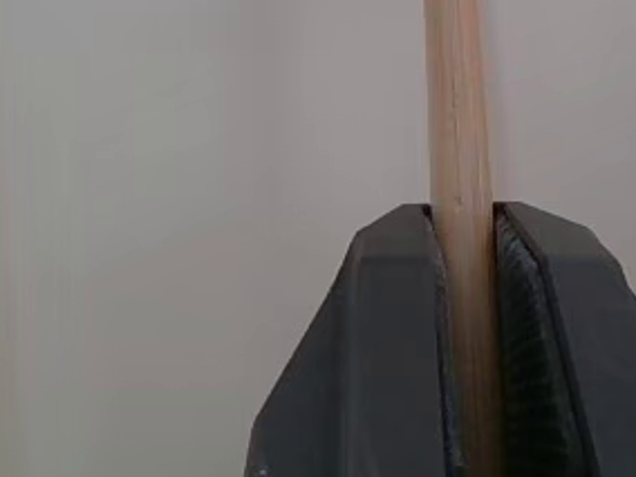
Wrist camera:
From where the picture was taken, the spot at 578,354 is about 6.7 centimetres away.
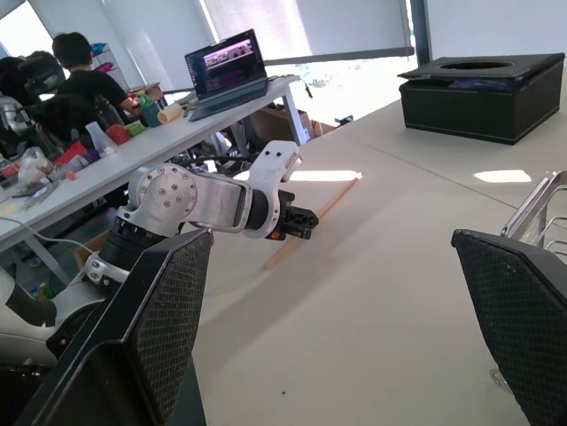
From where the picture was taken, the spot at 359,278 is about 39.2 centimetres away.
